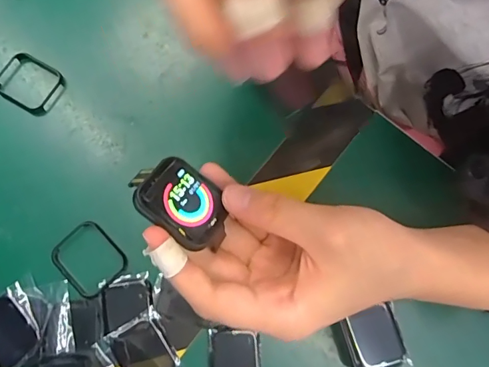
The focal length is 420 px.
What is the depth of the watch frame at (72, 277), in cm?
28.5
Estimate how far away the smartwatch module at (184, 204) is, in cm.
20.9
